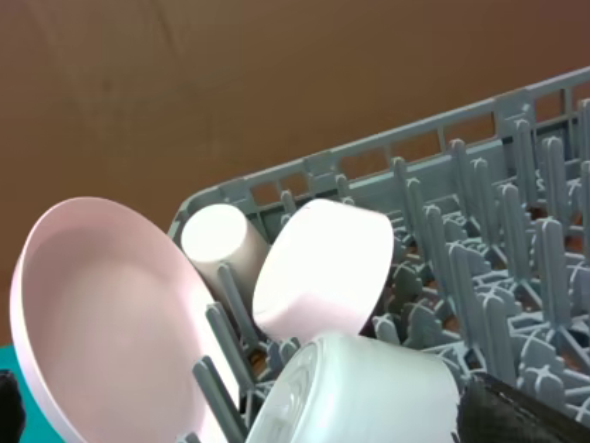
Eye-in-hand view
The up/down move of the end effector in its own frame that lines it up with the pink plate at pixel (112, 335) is 5 inches down.
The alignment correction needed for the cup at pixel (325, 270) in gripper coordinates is 2 inches right and 3 inches down.
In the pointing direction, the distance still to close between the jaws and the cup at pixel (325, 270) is 7 inches.
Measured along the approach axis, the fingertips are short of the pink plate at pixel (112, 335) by 7 inches.
